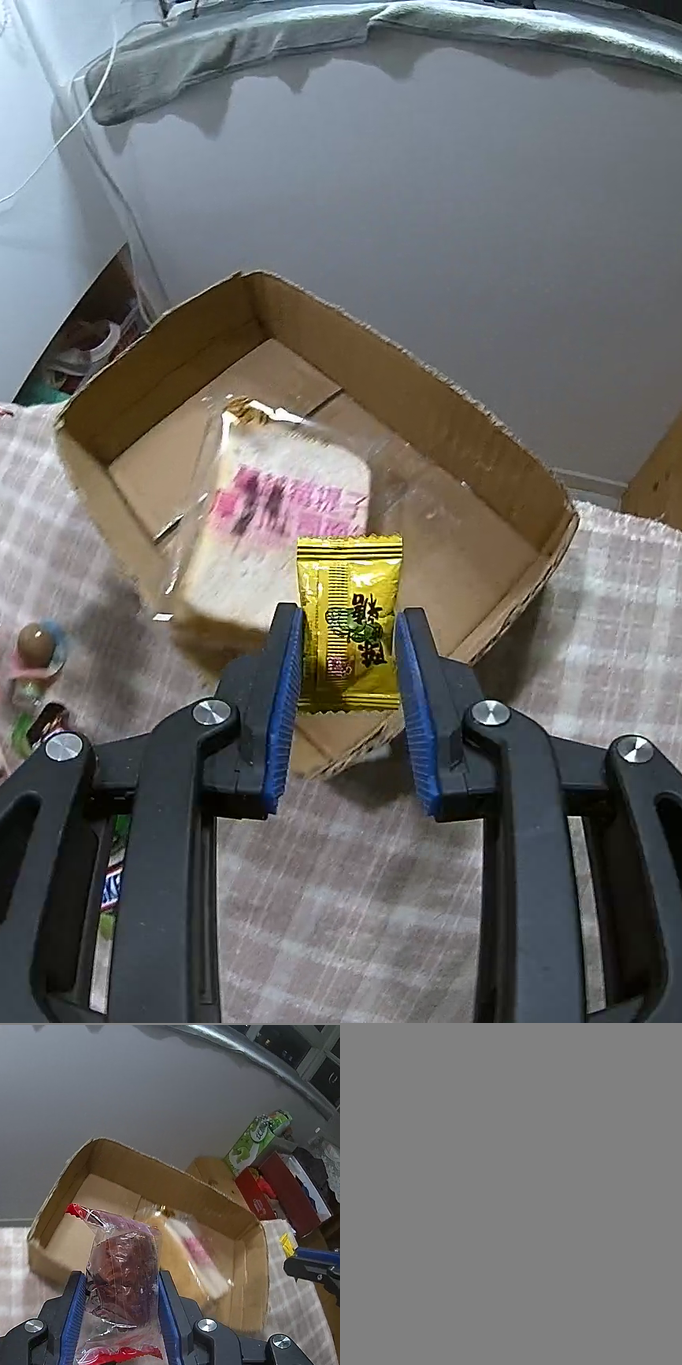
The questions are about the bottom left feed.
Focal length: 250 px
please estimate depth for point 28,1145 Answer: 610 millimetres
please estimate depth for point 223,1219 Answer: 354 millimetres
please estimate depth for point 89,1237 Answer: 267 millimetres
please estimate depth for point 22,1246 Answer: 226 millimetres
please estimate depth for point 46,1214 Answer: 208 millimetres
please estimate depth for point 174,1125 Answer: 770 millimetres
